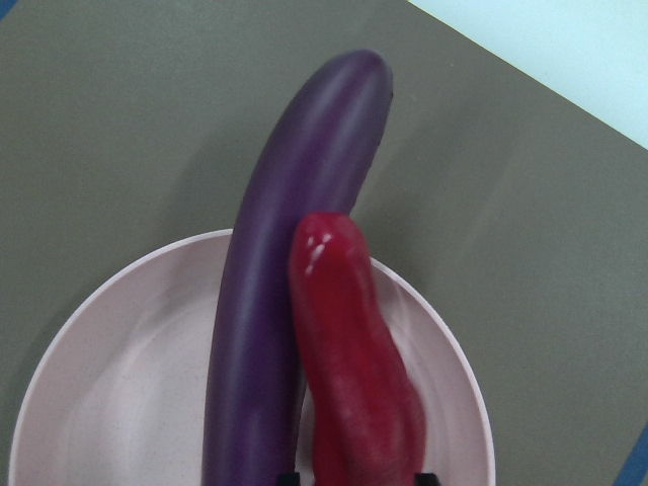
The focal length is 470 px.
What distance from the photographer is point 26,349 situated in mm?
229

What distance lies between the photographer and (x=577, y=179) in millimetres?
239

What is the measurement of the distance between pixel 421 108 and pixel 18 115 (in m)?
0.21

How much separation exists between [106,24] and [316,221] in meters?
0.19

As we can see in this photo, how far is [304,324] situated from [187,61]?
17.5 cm

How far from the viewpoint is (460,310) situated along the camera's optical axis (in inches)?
9.06

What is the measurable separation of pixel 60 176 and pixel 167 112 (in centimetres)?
6.4

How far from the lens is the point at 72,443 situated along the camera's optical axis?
8.27 inches

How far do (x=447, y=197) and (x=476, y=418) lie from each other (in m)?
0.10

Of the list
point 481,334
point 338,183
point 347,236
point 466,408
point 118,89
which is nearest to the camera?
point 347,236

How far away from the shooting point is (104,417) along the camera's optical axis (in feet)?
0.71

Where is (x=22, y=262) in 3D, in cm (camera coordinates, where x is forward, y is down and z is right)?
(23.6, 0.9, -15.1)

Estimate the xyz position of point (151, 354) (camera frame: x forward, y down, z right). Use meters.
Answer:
(0.222, 0.052, -0.082)

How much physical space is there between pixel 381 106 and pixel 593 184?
133mm

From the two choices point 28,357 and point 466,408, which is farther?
point 28,357

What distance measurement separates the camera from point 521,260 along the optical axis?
0.23 meters

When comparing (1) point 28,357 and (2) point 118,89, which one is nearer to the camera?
(1) point 28,357

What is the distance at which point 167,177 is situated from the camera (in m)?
0.24

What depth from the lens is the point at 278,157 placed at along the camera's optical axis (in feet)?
0.56

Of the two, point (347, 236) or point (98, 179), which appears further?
point (98, 179)

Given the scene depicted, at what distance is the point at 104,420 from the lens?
216mm

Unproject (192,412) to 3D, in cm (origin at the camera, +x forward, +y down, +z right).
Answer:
(21.9, 7.8, -6.1)

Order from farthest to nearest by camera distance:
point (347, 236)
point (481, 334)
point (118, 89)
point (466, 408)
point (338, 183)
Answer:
point (118, 89), point (481, 334), point (466, 408), point (338, 183), point (347, 236)
